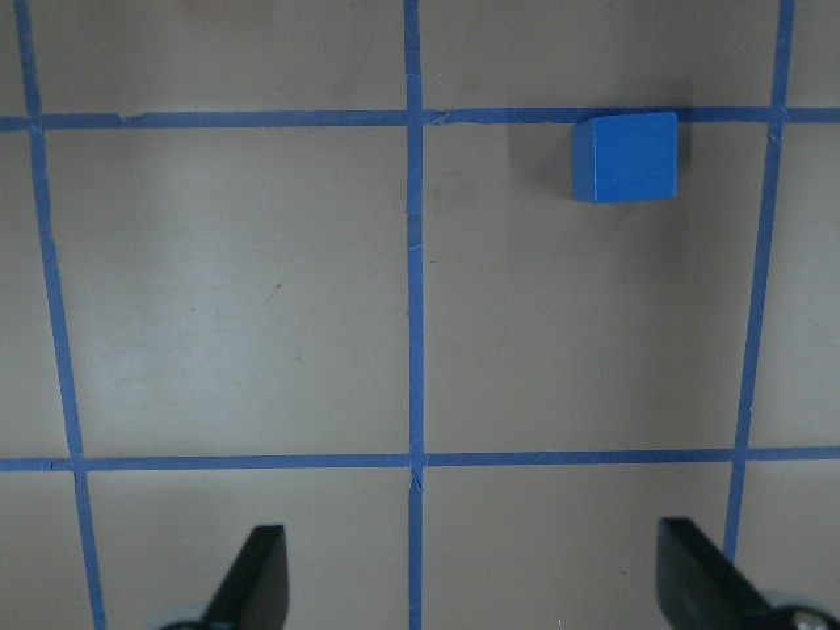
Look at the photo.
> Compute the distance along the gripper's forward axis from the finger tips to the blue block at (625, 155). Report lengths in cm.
The blue block at (625, 155) is 20.6 centimeters ahead.
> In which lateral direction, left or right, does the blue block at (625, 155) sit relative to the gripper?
Right, no doubt.
